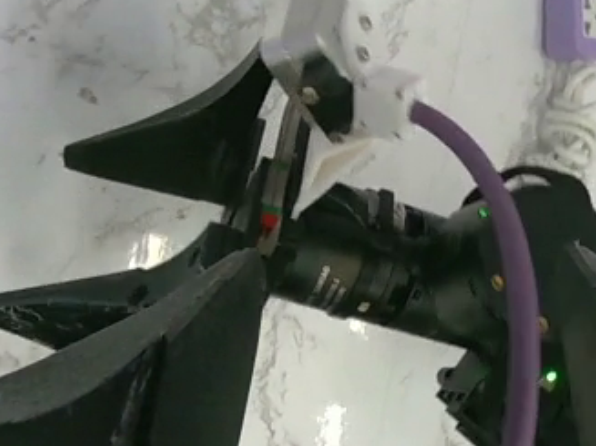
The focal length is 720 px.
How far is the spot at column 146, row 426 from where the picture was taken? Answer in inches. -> 3.7 in
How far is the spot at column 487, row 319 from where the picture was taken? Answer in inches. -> 10.2 in
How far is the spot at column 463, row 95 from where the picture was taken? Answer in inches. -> 20.1 in
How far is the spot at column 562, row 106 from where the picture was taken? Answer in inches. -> 20.9 in
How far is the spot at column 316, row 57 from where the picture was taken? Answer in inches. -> 8.9 in
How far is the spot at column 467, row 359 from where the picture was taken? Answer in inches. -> 12.7 in
